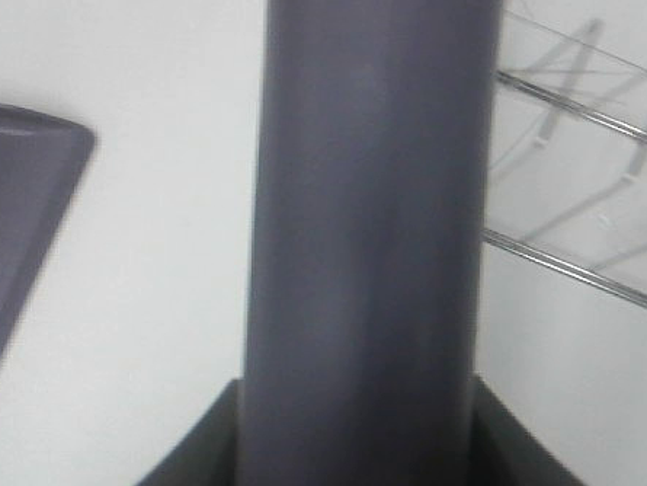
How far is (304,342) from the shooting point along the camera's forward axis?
0.287 ft

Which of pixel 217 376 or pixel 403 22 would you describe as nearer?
pixel 403 22

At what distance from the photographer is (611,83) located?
38.2 cm

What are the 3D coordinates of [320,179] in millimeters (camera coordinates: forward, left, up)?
(87, 0, 8)

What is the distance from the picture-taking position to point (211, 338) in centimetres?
33.9

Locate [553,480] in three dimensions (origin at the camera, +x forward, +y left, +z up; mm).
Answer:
(85, -27, -28)

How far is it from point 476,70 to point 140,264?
0.894 feet

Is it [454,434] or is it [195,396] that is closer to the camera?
[454,434]

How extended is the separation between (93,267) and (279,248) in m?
0.269

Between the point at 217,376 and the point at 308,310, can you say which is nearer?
the point at 308,310

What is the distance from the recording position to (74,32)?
14.11 inches

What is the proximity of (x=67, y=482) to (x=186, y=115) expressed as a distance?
175 millimetres

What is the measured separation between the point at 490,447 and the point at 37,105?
1.033 ft

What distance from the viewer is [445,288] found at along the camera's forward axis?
0.295ft

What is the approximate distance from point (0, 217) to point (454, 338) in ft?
0.968

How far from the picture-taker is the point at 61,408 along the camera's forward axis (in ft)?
1.075

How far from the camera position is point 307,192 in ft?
0.289

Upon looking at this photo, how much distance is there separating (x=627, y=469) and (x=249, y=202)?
22.2 centimetres

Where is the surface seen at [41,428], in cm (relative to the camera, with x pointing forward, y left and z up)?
(32.5, 12.3, -8.1)

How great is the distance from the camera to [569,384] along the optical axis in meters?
0.352

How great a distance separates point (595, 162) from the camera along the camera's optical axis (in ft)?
1.228
